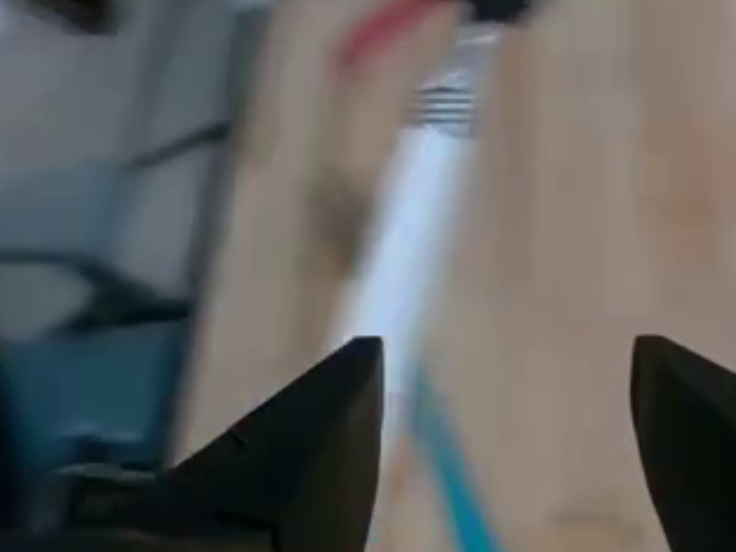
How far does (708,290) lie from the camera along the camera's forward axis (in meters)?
0.228

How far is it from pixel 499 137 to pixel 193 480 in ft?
0.859

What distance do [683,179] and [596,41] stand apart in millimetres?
79

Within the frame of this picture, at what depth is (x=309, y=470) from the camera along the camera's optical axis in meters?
0.071

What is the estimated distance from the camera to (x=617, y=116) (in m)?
0.274

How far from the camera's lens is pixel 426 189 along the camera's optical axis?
169 mm

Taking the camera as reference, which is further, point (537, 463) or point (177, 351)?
point (177, 351)

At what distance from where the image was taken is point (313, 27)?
17.23 inches

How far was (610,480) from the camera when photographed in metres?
0.228

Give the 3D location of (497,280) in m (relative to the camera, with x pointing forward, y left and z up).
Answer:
(0.284, -0.049, -0.002)

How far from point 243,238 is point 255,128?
2.83 inches

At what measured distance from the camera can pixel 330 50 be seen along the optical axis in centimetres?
41.6

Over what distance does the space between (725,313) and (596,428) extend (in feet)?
0.176

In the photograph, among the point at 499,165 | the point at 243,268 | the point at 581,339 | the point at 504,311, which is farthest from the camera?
the point at 243,268

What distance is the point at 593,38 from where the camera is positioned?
0.970ft

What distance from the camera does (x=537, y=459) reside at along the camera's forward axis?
247 mm

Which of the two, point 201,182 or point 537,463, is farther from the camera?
point 201,182

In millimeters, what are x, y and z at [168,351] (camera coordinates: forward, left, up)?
(408, 101, -38)

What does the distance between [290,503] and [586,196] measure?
0.748 feet

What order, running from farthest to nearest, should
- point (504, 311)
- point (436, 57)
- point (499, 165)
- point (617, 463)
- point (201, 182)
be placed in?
point (201, 182), point (436, 57), point (499, 165), point (504, 311), point (617, 463)

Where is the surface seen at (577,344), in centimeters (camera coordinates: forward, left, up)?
(25.2, -7.1, -2.3)

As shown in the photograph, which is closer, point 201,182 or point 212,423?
point 212,423

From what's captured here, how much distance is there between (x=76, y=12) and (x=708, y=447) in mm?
176
